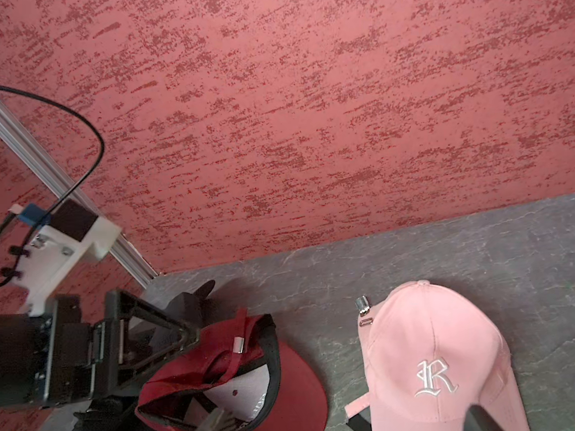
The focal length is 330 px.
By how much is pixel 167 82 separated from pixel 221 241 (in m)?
0.344

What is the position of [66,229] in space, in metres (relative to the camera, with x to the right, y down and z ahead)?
(-0.172, 0.012, 0.305)

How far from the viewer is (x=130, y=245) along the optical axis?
0.964 metres

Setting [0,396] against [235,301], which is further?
[235,301]

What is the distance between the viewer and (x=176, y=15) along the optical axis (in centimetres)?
55.8

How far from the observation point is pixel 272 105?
0.586m

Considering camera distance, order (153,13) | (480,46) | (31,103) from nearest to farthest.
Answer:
1. (480,46)
2. (153,13)
3. (31,103)

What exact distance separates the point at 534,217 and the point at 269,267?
519 millimetres

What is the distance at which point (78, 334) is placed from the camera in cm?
25.9

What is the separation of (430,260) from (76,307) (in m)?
0.472

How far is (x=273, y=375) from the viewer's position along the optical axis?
1.571 ft

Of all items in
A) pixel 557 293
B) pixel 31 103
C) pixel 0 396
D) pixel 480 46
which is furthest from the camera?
pixel 31 103

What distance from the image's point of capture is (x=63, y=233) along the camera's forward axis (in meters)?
0.304

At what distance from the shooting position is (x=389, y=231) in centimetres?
64.2

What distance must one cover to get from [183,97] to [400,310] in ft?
1.646

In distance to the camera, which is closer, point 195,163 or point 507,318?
point 507,318

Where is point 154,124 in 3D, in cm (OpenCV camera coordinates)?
(-24.1, -15.8, 70.1)

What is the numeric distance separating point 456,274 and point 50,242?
19.26 inches

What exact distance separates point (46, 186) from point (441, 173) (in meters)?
0.858

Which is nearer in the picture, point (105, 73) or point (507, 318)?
point (507, 318)

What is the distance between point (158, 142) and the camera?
2.378 feet

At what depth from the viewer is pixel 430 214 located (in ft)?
1.962

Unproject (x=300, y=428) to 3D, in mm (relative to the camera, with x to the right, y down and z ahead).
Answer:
(19, 251, 411)
